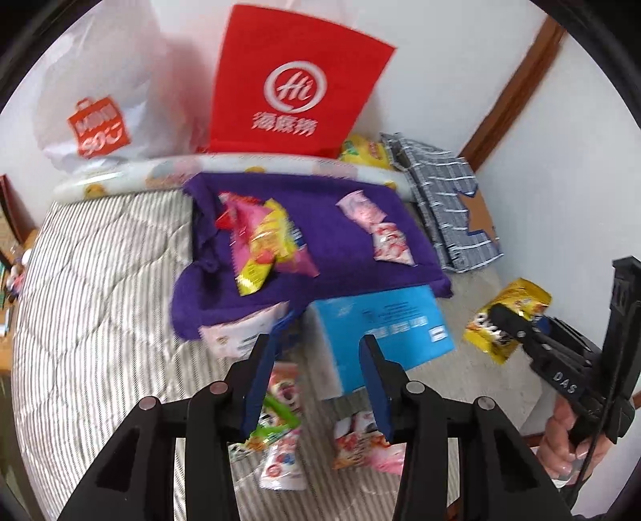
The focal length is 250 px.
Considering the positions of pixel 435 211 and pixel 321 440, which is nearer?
pixel 321 440

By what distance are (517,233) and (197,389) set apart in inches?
29.88

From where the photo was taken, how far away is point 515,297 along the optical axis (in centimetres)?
15.7

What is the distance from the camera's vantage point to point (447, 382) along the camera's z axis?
0.903 feet

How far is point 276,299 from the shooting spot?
0.853 feet

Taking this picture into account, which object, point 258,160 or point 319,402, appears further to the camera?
point 258,160

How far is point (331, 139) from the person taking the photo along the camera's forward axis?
360mm

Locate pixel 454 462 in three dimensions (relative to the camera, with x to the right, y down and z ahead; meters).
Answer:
(0.179, 0.239, 0.215)

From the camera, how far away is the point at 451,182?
19.30 inches

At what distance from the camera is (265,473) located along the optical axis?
16.0 cm

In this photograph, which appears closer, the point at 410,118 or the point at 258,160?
the point at 258,160

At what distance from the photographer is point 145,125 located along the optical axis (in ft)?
0.70

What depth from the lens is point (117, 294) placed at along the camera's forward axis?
0.664ft

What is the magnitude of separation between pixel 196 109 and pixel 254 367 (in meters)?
0.42

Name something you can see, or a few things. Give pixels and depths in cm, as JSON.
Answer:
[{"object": "purple cloth", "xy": [320, 224], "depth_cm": 34.2}]

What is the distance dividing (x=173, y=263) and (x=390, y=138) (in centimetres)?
49.5

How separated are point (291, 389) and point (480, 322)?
17.7cm

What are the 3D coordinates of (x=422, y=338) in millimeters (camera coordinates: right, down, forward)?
(106, 61, 226)
